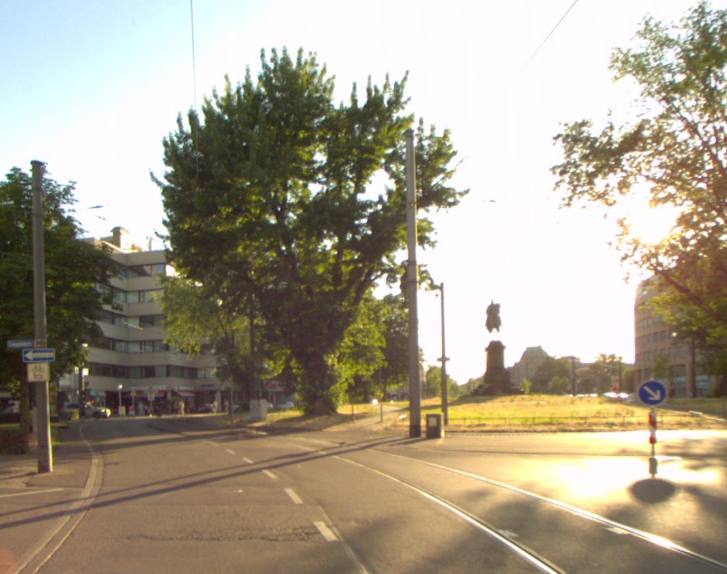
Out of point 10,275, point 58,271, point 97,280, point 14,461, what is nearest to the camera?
point 14,461

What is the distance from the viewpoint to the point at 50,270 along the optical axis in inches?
837

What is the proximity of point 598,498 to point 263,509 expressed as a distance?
16.2ft

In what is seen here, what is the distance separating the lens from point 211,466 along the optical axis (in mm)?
14258

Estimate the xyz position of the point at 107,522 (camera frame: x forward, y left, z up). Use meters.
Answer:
(7.78, 3.73, -3.35)

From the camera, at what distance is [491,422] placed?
28.1 metres

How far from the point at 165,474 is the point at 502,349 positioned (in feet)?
184

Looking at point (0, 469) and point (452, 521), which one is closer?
point (452, 521)

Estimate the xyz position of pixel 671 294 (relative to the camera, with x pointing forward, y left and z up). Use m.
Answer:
(42.56, -19.50, -0.89)

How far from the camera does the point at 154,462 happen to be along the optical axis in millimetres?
15441

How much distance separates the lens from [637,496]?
9021mm

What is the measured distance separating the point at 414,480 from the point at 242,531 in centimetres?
478

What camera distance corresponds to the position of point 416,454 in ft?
50.9

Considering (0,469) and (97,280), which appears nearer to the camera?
(0,469)

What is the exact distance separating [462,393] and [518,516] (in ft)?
184

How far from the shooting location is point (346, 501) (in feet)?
28.9

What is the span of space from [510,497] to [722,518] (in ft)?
8.77

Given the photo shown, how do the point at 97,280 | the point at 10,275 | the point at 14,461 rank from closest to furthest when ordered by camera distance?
the point at 14,461
the point at 10,275
the point at 97,280

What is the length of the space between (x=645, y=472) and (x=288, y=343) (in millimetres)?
25049

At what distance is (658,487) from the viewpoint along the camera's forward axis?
9.87 meters

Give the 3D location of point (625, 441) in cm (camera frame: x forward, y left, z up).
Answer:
(1844, -767, -466)

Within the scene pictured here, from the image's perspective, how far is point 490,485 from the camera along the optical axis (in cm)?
1023
